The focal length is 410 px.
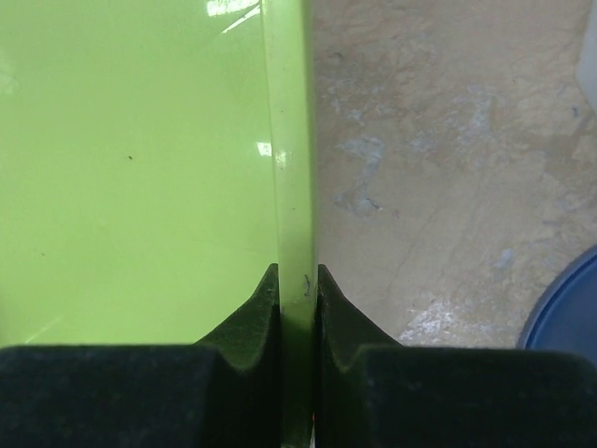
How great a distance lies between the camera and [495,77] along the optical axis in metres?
0.27

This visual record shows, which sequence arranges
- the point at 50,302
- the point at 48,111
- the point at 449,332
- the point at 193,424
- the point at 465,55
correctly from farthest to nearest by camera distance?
the point at 449,332
the point at 465,55
the point at 50,302
the point at 48,111
the point at 193,424

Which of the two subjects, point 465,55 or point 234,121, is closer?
point 234,121

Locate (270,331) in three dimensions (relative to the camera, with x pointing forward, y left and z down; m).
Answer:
(0.087, 0.006, 0.023)

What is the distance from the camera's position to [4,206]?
0.23 m

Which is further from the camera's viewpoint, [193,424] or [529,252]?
[529,252]

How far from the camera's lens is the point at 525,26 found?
10.23 inches

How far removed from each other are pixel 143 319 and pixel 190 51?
14.4 centimetres

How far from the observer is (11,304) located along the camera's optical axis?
25.2cm

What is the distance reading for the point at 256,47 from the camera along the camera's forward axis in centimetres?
16.9

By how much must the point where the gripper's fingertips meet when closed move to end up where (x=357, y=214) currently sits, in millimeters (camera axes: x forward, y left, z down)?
(139, -42, -25)

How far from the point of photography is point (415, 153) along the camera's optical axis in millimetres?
278

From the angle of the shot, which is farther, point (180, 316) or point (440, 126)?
point (440, 126)

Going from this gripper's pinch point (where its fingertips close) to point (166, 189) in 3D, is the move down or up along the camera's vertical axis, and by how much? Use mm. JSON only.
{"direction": "up", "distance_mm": 34}

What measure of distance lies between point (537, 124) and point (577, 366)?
28.1 centimetres

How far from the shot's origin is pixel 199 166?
7.48 inches

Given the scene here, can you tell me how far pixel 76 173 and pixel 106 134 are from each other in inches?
1.18

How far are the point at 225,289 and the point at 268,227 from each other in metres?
0.04

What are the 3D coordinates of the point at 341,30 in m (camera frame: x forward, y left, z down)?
(0.272, -0.029, -0.130)

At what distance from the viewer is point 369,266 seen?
0.29 m

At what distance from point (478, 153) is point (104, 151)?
231mm

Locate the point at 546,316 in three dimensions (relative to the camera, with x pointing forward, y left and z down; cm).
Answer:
(27.4, -17.1, 6.4)

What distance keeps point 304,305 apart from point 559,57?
26.6cm

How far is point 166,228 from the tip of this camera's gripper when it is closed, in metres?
0.09

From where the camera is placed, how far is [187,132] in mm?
186

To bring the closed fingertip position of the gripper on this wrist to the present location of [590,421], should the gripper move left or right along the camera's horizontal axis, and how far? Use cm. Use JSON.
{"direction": "right", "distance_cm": 2.2}

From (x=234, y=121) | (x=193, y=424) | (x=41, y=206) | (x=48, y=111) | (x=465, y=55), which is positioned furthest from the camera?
(x=465, y=55)
